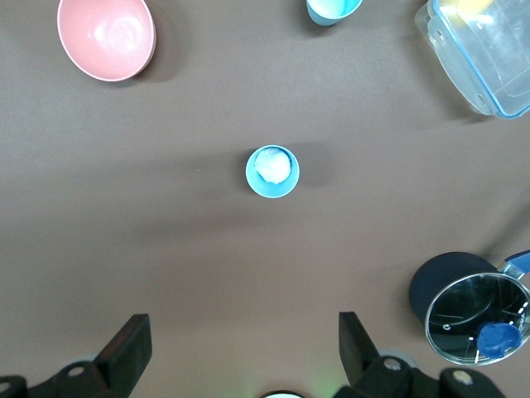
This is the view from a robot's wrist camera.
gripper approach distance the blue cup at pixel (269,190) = 0.36 meters
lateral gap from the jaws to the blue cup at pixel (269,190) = right: 0.02 meters
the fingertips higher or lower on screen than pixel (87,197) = lower
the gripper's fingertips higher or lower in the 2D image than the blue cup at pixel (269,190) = lower
